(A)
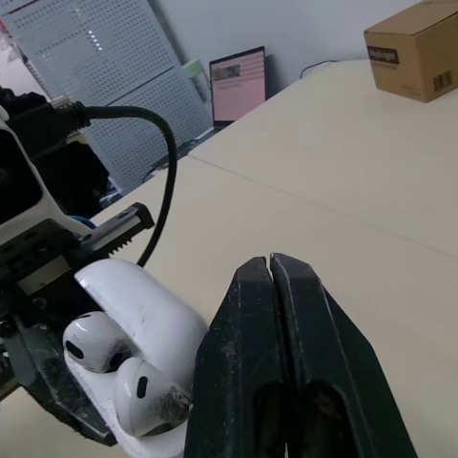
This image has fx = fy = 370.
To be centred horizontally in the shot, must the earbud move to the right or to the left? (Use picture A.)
right
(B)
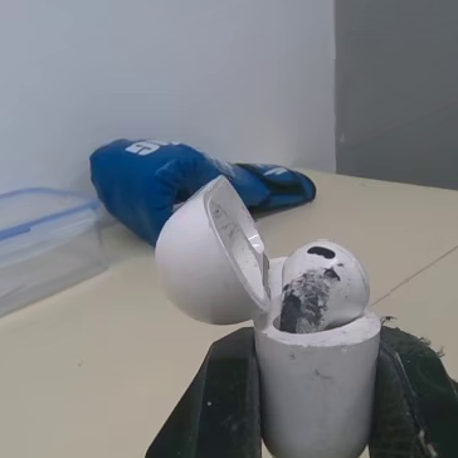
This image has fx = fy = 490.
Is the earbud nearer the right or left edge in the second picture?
right
